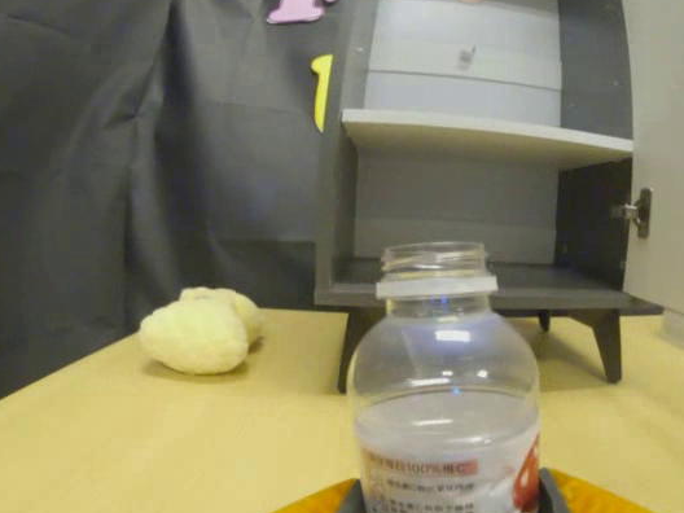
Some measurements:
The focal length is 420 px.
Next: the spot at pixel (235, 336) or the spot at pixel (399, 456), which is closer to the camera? The spot at pixel (399, 456).
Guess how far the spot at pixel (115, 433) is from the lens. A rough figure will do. Around 35 centimetres.
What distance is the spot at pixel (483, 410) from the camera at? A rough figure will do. Around 11 centimetres.
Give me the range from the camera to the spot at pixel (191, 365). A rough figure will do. Around 51 centimetres.
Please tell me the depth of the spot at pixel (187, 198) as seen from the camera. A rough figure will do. Around 108 centimetres.
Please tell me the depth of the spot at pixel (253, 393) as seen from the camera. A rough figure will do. Around 48 centimetres.
